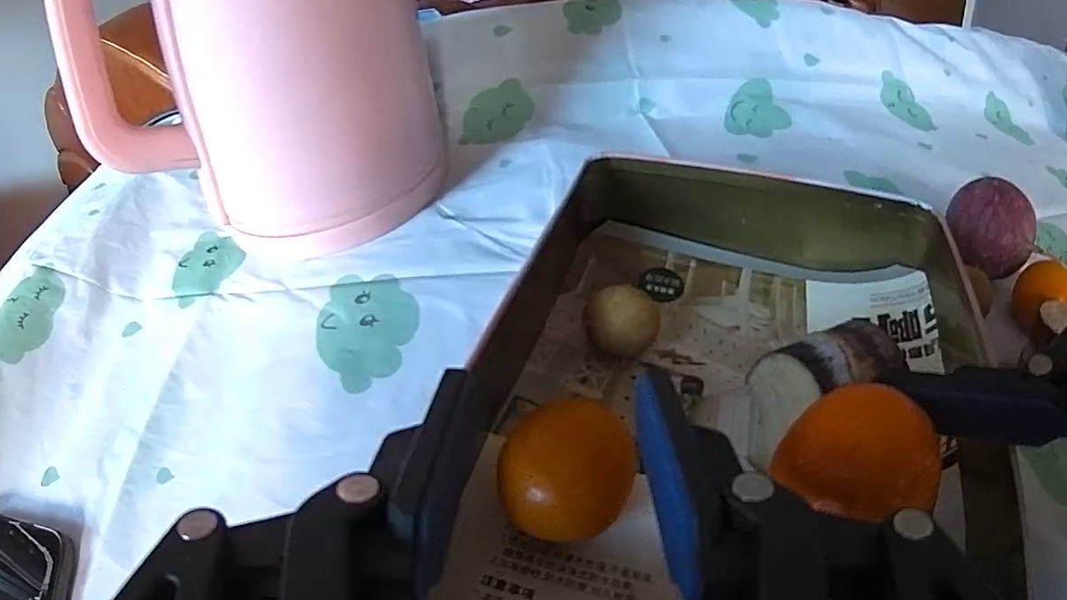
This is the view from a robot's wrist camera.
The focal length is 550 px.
Prompt: What camera-frame translation would place the purple round fruit at (x=988, y=214) exactly where the small orange at (x=566, y=472) is (left/right, up/down, forward/back)? (Unit: cm) Count left and down and forward as positive. Return JSON.
Response: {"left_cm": 19.6, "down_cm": 6.9, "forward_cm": -6.9}

Prompt: To get to the small orange at (x=566, y=472), what vertical direction in the photo does the small tan round fruit at (x=621, y=315) need to move in? Return JSON.
Response: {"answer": "down"}

Prompt: If the small tan round fruit at (x=621, y=315) stays put, does the small orange at (x=566, y=472) need a nudge closer to the camera or farther from the camera to meet it? Return JSON.
Response: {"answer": "farther"}

Prompt: To get the purple round fruit at (x=988, y=214) over to the small tan round fruit at (x=621, y=315), would it have to go right or left in the image? Return JSON.
Response: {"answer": "left"}

Prompt: Is the small tan round fruit at (x=621, y=315) wider than 5 centimeters across? Return JSON.
Response: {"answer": false}

